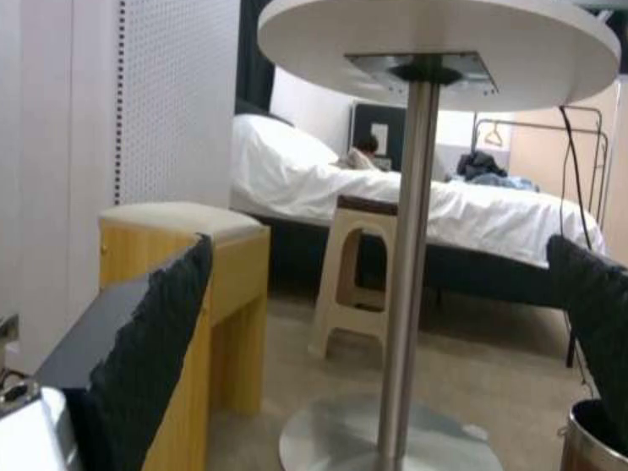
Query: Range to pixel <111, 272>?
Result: 867 millimeters
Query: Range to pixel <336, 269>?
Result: 1608 millimeters
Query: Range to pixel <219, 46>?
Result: 1373 millimeters
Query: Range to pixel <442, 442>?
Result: 1067 millimeters
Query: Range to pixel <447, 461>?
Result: 995 millimeters
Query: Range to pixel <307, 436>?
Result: 1050 millimeters
